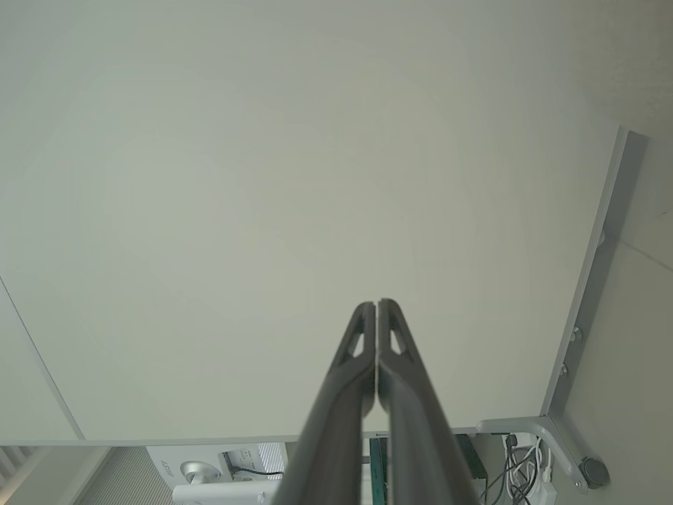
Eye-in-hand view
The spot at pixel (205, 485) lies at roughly 1.143 m from the camera.
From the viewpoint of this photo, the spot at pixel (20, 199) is 0.653 m away.
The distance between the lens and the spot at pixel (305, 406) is 0.801 m.
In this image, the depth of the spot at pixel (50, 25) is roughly 0.562 m.
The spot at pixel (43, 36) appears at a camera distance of 0.567 m.
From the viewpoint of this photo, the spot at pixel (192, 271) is 0.701 m away.
